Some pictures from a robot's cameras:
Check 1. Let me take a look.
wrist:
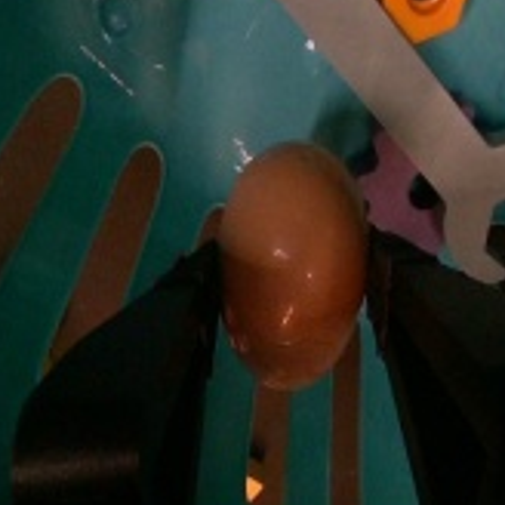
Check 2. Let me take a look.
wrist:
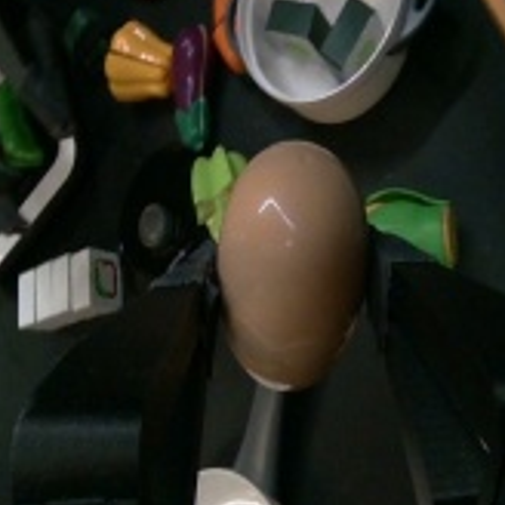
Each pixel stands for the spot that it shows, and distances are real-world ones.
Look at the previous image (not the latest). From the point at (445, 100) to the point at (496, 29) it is 25 mm.
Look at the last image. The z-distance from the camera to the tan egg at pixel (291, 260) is 112 mm.
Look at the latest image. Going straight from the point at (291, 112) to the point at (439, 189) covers 124 mm.
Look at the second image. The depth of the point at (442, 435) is 110 mm.
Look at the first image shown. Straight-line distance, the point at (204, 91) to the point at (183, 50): 13 mm.
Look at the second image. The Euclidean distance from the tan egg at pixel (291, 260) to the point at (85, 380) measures 50 mm.
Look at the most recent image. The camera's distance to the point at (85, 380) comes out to 82 mm.
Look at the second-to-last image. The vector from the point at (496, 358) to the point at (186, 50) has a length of 125 mm.
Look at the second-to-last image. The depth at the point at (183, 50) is 165 mm.
